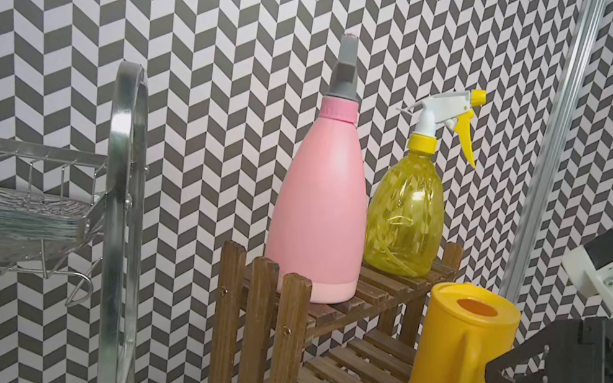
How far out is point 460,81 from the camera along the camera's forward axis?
73.3 centimetres

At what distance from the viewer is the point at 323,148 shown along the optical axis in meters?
0.316

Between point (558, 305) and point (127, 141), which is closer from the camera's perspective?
point (127, 141)

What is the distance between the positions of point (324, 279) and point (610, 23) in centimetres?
78.5

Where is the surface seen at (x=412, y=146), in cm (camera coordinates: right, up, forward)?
(11.4, 4.2, 44.1)

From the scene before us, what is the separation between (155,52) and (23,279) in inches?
11.79

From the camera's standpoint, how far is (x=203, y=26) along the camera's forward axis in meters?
0.536

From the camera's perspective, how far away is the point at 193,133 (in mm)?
556

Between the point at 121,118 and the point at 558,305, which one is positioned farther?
the point at 558,305

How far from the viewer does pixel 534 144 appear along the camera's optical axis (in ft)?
2.797

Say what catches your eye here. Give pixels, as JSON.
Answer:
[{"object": "wire dish rack", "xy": [125, 247]}]

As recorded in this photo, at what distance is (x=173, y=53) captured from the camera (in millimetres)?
528

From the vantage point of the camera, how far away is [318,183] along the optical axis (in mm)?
314

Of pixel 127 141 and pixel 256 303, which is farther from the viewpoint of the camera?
pixel 256 303

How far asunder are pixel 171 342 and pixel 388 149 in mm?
441

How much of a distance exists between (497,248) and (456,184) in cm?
19.8

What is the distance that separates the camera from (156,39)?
51.7cm

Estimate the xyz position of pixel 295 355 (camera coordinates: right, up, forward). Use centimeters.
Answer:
(-0.7, -11.7, 30.2)
